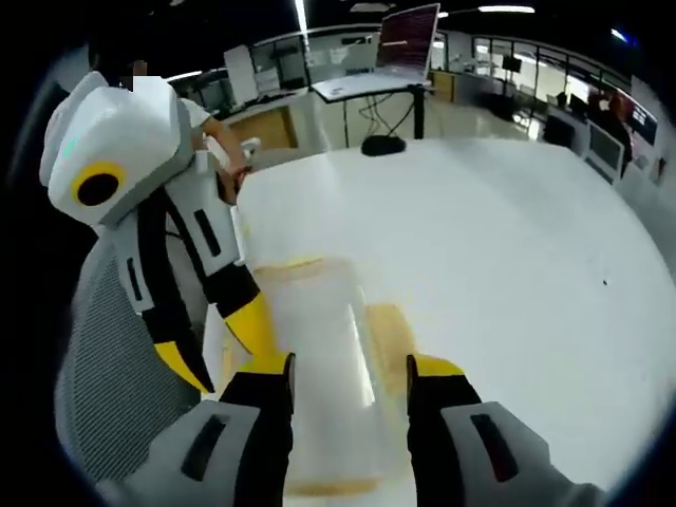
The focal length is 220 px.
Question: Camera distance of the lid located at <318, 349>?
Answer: Maybe 20.5cm.

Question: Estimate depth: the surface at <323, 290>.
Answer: I'd estimate 24.7cm.

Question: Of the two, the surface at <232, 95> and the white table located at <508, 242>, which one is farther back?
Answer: The surface at <232, 95> sits farther back.

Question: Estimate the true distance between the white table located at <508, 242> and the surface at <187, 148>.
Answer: They're about 34.8cm apart.

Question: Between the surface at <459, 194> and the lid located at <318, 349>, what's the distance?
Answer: About 31.3cm apart.

